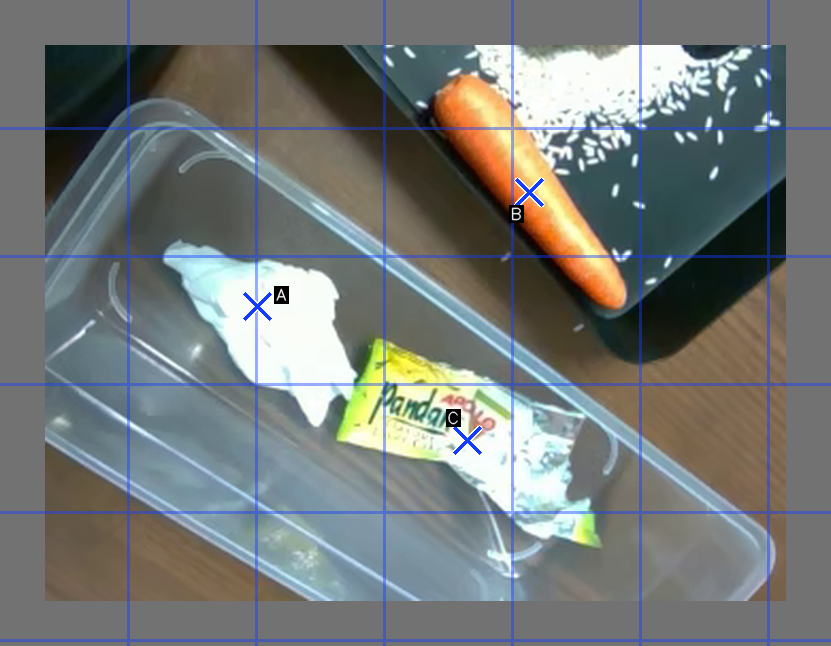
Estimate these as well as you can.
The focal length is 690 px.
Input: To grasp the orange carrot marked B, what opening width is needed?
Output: Around 2.8 centimeters
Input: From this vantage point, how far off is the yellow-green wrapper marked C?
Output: Around 35.3 centimeters
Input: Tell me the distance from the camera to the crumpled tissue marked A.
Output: Around 31.7 centimeters
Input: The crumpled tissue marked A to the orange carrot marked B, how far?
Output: Around 13.6 centimeters
